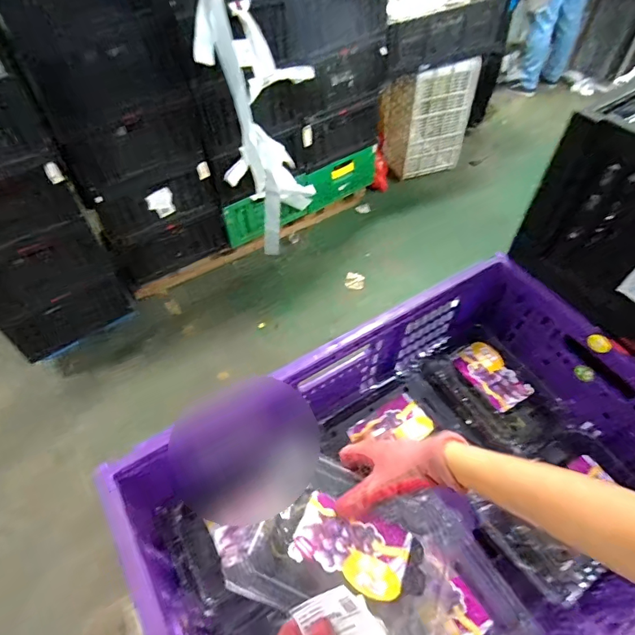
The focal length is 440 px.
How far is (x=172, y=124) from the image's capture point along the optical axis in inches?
55.46

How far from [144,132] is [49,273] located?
54.4cm

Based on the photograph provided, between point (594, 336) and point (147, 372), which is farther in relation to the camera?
point (147, 372)

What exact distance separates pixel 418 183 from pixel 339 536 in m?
2.288

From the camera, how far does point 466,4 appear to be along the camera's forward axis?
1.866m

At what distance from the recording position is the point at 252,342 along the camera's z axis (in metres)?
2.080

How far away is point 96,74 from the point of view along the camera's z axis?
1.213 m

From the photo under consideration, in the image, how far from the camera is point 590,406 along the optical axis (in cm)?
60.3

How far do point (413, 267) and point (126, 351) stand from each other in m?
1.431

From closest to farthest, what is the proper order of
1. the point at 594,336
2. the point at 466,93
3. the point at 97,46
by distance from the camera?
the point at 594,336, the point at 97,46, the point at 466,93

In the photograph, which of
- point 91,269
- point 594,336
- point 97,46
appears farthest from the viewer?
point 91,269

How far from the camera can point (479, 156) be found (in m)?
2.328

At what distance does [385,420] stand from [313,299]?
65.32 inches

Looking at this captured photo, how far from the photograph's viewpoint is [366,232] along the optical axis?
2298 millimetres

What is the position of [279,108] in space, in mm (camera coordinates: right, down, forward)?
(-136, -745, 1565)

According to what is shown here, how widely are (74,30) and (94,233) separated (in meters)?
0.572

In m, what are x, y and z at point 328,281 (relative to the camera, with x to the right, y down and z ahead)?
(0.057, -0.186, 2.272)

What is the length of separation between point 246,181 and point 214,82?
1.250 ft

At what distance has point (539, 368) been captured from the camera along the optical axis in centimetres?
64.8

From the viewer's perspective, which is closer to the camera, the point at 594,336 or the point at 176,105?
the point at 594,336

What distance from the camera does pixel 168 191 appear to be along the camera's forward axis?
1.558 metres

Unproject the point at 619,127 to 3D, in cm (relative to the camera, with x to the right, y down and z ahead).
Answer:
(31.4, -19.8, 45.7)
